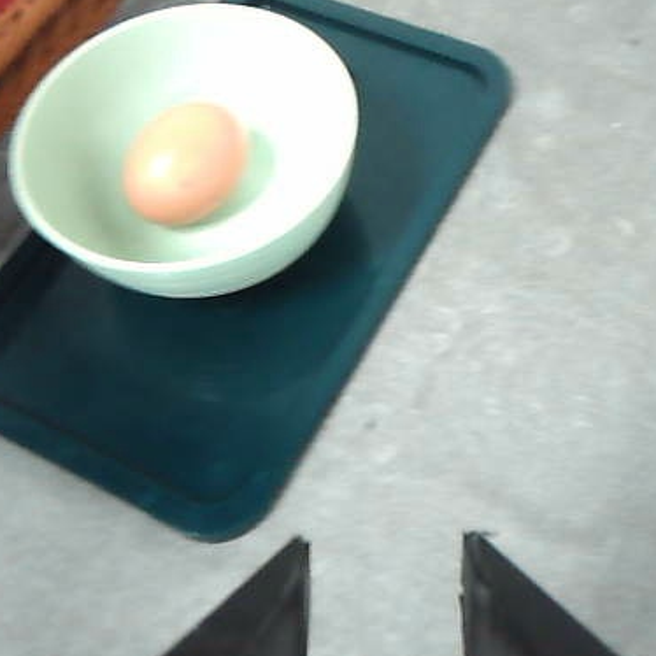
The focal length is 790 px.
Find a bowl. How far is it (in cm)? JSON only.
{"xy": [246, 58], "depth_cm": 34.0}
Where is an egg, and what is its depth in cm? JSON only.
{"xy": [186, 162], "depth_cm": 32.7}
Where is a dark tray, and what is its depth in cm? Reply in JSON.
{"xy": [186, 407], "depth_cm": 32.2}
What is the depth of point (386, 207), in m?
0.359
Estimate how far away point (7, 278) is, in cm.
35.2
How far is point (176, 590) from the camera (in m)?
0.294
